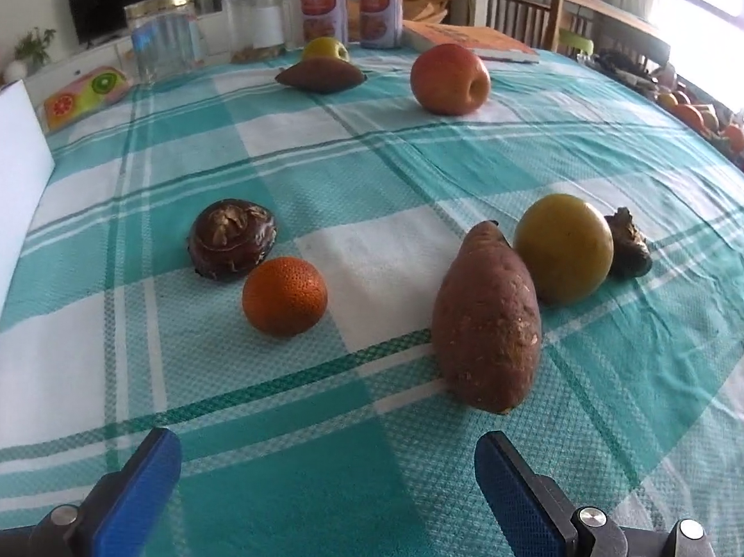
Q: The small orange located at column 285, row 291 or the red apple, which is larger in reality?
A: the red apple
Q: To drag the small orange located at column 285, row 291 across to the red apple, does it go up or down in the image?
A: up
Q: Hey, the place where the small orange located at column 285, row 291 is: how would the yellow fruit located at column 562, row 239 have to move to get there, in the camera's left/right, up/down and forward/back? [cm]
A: 11.1cm left / 2.3cm down / 0.1cm forward
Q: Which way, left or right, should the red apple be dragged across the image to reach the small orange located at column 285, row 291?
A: left
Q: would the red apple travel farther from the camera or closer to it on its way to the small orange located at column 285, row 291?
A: closer
